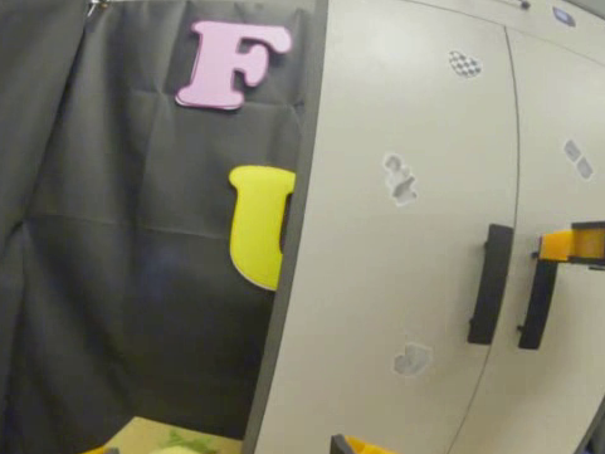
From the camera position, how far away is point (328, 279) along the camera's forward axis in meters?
0.46

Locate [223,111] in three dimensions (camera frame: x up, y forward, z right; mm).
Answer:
(364, 1050, -206)

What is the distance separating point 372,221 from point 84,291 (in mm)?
783

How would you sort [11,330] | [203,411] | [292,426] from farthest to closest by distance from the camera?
[203,411] > [11,330] > [292,426]

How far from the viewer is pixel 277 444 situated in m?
0.44

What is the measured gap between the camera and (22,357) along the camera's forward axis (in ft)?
2.68

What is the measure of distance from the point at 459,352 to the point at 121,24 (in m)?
1.29

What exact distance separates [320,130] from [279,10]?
100.1cm

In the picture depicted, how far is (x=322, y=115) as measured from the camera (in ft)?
1.55

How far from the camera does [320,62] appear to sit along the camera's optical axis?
1.565 ft

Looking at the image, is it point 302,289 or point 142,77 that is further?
point 142,77

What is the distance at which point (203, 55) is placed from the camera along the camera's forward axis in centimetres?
107.7

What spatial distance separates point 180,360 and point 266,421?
0.58 meters

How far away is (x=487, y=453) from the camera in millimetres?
441

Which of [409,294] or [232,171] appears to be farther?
[232,171]

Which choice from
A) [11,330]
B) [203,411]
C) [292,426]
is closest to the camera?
[292,426]

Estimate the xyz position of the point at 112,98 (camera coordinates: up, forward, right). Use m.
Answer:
(0.416, 0.974, -0.507)

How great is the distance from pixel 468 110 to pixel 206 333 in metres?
0.81

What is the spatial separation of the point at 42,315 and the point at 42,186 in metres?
0.39

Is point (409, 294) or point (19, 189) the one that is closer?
point (409, 294)

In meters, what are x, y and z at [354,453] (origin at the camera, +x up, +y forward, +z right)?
(-0.096, 0.131, 0.024)

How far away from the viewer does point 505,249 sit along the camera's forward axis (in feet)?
1.40

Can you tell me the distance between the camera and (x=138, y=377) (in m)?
0.93
